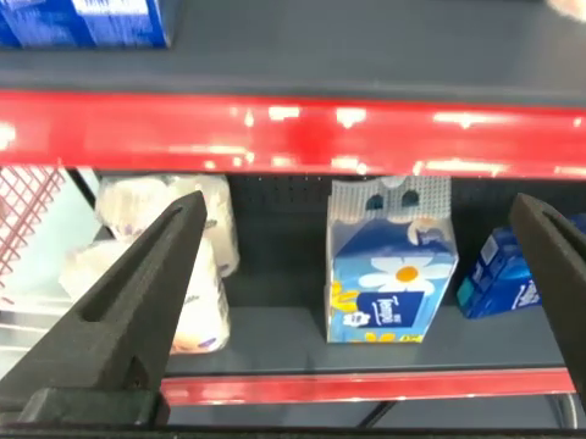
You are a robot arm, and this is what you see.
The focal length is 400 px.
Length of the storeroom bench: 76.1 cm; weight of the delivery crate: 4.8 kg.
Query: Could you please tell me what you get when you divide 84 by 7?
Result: Dividing 84 by 7 gives 12.
Query: Depth reading at the blue-and-white tissue pack @ (391, 261)? [millimeters] Digits only.
Result: 419
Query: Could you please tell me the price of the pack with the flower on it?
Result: I can't tell from the photo.
Query: Figure out whether pixel (332, 272) or pixel (481, 295) is nearer the camera.
Result: pixel (332, 272)
Query: Relative to the camera, is pixel (407, 371) nearer than pixel (265, 235)?
Result: yes
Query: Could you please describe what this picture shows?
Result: A gripper's two dark fingers reach toward a store-like shelf holding a flower-decorated pack, some white plastic-wrapped packs and other blue packaging.
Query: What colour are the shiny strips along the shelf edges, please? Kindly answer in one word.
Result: Red
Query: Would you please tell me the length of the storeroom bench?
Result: 76.1 cm
